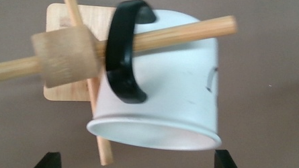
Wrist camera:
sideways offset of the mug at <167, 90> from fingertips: 0.7 inches to the right.
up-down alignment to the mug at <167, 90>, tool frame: 1.7 inches up.
